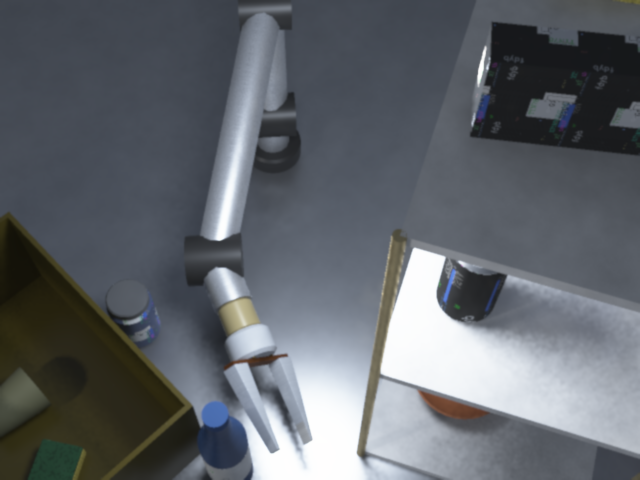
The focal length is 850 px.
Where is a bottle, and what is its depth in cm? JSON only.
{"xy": [224, 444], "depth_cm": 99.0}
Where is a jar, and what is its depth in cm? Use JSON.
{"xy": [133, 311], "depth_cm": 114.7}
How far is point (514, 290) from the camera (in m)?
0.954
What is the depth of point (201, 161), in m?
1.400
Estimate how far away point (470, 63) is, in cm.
74.5
